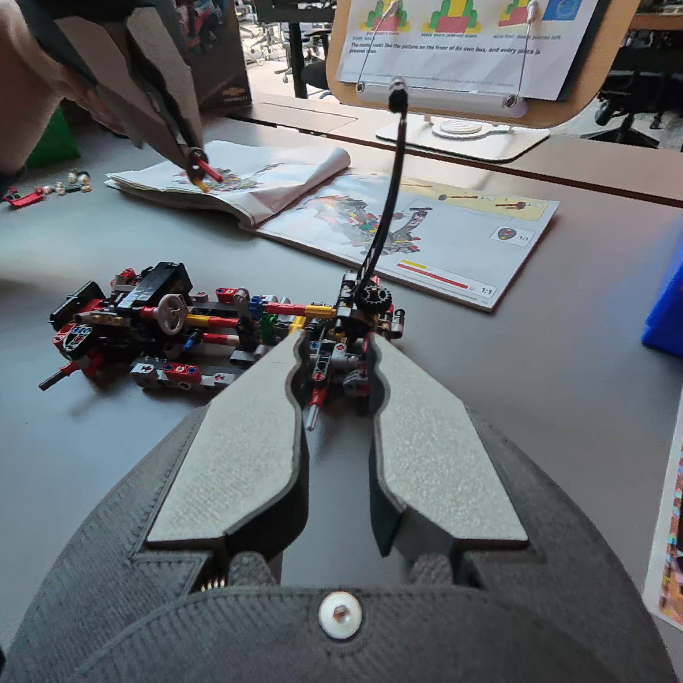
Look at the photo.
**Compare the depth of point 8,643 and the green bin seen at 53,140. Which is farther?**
green bin seen at 53,140

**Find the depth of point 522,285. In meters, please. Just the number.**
0.294

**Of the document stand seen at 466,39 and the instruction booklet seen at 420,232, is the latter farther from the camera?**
Nope.

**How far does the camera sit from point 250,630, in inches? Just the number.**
1.8

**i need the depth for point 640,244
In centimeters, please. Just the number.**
33.0

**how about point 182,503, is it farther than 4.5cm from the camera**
Yep.

